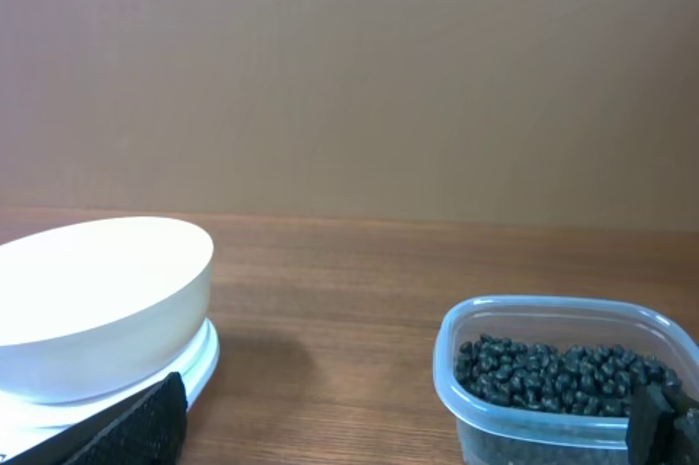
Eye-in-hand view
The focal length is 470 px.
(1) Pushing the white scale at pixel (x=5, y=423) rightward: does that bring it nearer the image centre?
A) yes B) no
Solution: A) yes
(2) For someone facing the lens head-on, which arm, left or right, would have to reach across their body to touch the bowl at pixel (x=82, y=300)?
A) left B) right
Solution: A) left
